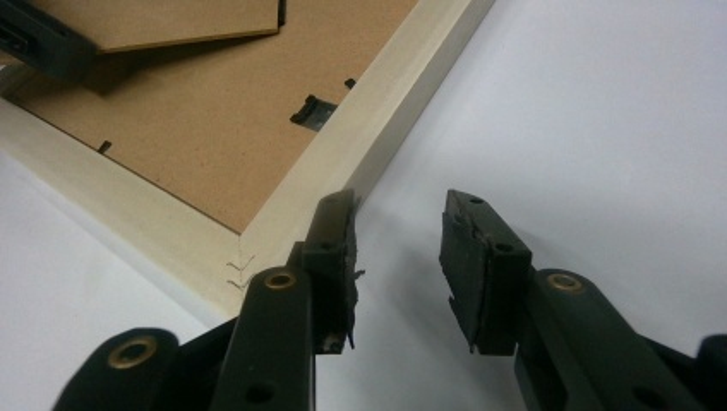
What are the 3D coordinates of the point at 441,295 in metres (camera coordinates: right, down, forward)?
(0.025, 0.028, 0.117)

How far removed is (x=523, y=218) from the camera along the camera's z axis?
123 millimetres

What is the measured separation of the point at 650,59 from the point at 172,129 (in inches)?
7.93

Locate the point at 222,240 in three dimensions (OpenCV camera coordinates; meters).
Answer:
(-0.044, 0.011, 0.116)

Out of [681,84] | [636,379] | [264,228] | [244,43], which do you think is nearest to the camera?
[636,379]

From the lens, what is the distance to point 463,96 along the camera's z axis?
0.510 feet

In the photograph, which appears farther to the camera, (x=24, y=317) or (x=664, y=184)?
(x=24, y=317)

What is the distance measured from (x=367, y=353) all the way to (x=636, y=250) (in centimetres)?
8.6

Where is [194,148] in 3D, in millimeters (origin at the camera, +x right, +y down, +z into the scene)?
(-72, -24, 159)

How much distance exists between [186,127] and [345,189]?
0.101 meters

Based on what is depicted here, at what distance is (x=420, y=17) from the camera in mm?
158

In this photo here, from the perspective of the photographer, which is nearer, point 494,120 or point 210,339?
point 210,339

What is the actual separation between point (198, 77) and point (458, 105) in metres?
0.126

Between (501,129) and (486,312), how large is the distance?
90mm

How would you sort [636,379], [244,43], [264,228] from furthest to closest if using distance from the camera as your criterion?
1. [244,43]
2. [264,228]
3. [636,379]

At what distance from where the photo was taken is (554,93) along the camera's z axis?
0.146 m

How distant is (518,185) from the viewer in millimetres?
129

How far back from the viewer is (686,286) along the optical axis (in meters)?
0.102

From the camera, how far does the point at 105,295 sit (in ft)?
0.486

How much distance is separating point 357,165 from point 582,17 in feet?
0.434

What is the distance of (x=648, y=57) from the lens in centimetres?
14.4

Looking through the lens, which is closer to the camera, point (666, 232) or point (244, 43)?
point (666, 232)

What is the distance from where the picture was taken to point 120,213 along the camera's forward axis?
0.137m
